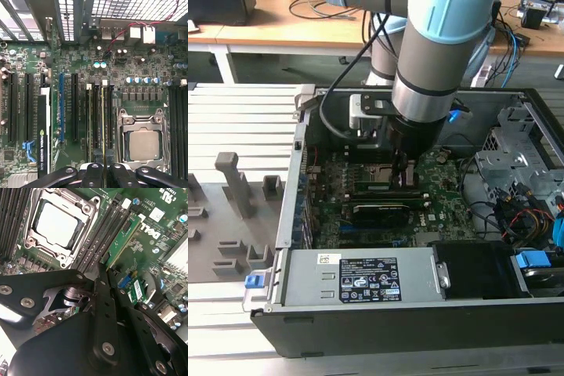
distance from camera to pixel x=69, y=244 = 7.8 inches.
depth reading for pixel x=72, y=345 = 2.7 inches.
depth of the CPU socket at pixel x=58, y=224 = 7.3 inches.
